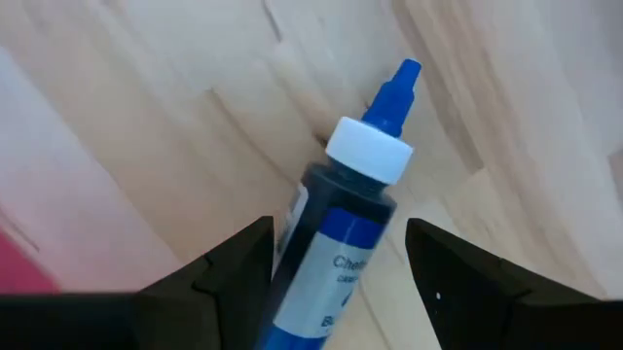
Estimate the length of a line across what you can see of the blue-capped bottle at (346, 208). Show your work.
True span ≈ 2.8 cm
Endpoints: (299, 190), (385, 224)
Apparent span = √((385 − 299)² + (224 − 190)²) = 92 px
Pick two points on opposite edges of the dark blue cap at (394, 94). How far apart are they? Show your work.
True span ≈ 1.1 cm
Endpoints: (381, 87), (412, 103)
Apparent span = √((412 − 381)² + (103 − 87)²) = 35 px
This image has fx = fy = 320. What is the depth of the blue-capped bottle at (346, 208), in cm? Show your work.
Distance = focal length × true span / apparent span = 320 × 2.8 / 92 = 9.7 cm
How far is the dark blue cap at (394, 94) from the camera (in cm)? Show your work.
Distance = focal length × true span / apparent span = 320 × 1.1 / 35 = 10.1 cm
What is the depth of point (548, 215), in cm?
14.1
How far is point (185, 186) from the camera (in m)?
0.129
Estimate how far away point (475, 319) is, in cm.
6.9
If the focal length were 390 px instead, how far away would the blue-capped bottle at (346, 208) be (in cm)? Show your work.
Distance = focal length × true span / apparent span = 390 × 2.8 / 92 = 11.9 cm
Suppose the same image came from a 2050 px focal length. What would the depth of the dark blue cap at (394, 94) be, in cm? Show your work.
Distance = focal length × true span / apparent span = 2050 × 1.1 / 35 = 64.4 cm
